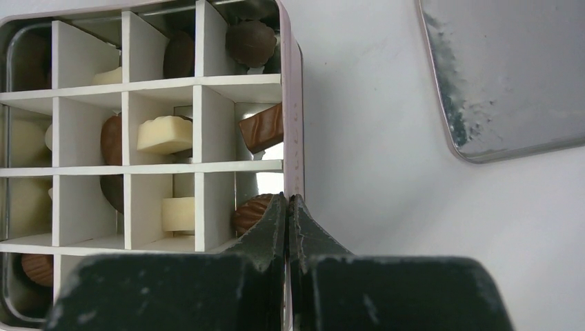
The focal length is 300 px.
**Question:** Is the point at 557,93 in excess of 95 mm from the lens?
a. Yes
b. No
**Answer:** a

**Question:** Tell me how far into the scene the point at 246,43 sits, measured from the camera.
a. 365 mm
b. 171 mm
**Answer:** b

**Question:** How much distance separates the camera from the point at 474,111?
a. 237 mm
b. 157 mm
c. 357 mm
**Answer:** a

